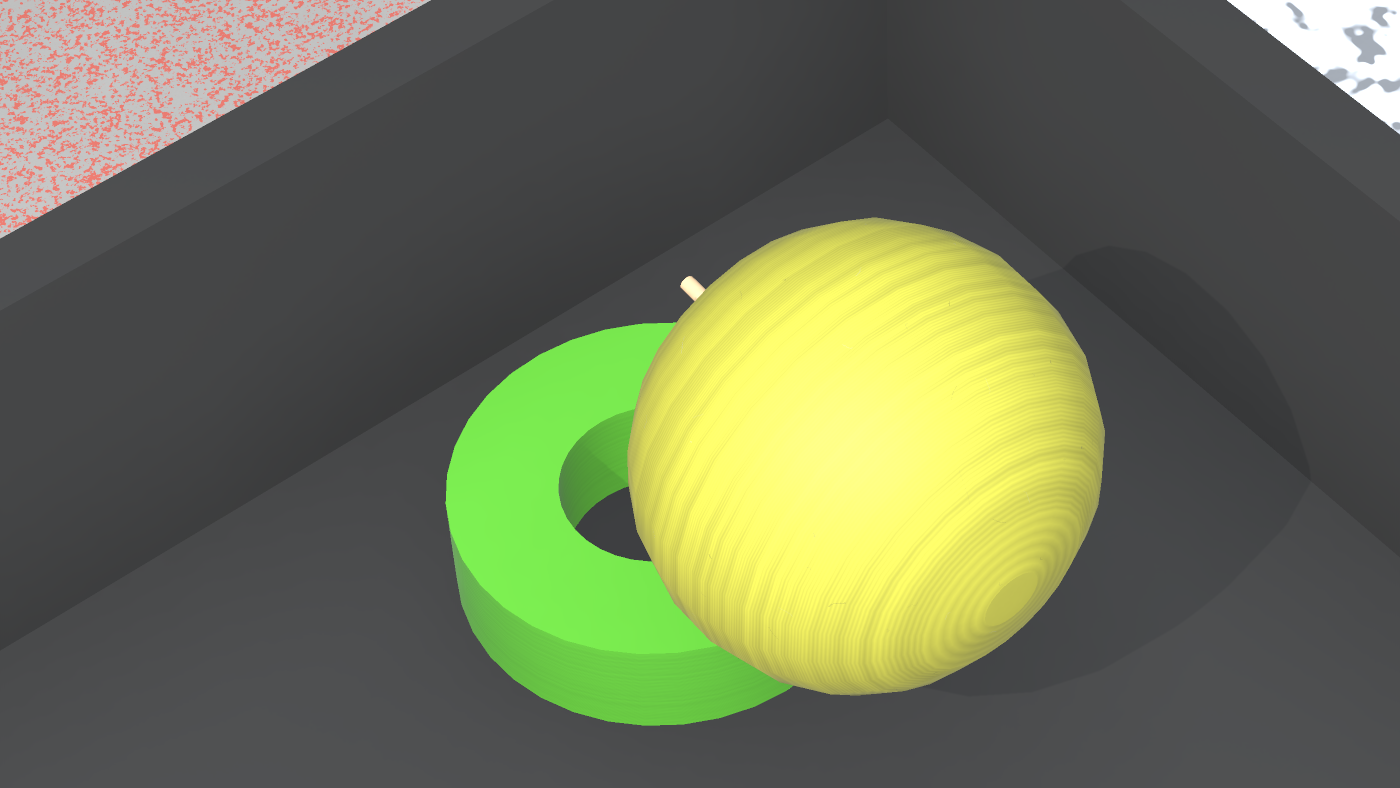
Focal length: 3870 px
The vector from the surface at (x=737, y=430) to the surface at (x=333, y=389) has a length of 11.5cm.
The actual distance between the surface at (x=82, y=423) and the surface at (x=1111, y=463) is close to 16.9cm.
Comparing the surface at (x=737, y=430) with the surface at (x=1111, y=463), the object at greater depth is the surface at (x=1111, y=463).
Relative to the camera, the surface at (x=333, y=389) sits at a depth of 64.1cm.
